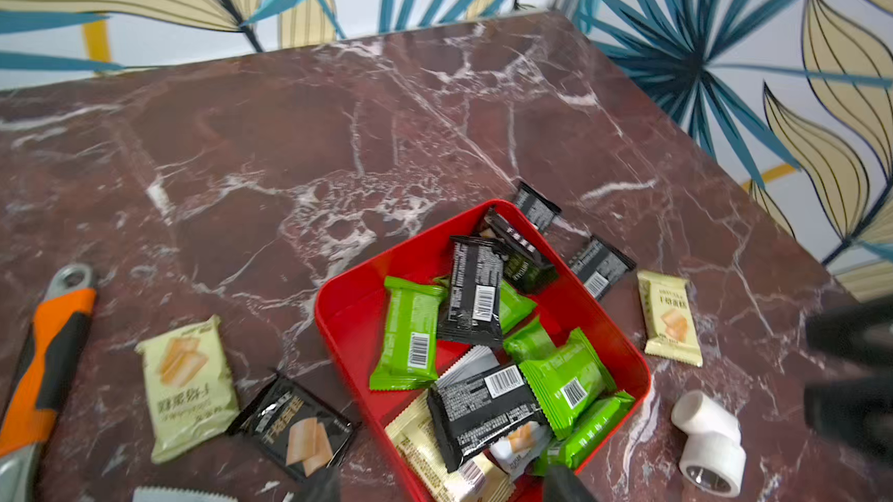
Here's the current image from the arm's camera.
If the orange-handled wrench located at (41, 362) were nudged slightly to the right from the camera's view, would the orange-handled wrench located at (41, 362) and the white pipe elbow located at (711, 442) end up closer together or further apart?
=> closer together
If the photo were cut vertically halfway between the white pipe elbow located at (711, 442) and the orange-handled wrench located at (41, 362), would the white pipe elbow located at (711, 442) be on the right or left piece?
=> right
